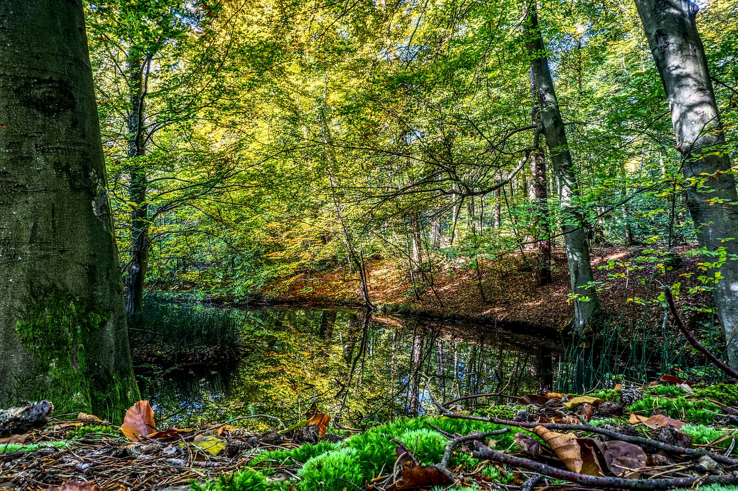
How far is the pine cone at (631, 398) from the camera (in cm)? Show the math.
Opposite edges: (619, 401), (642, 392)
True size ≈ 12.4 cm
Size in the image = √((642 − 619)² + (401 − 392)²) = 25 px
Focal length ≈ 310 px
Depth = focal length × true size ÷ size in the image = 310 × 12.4 ÷ 25 = 153.8 cm
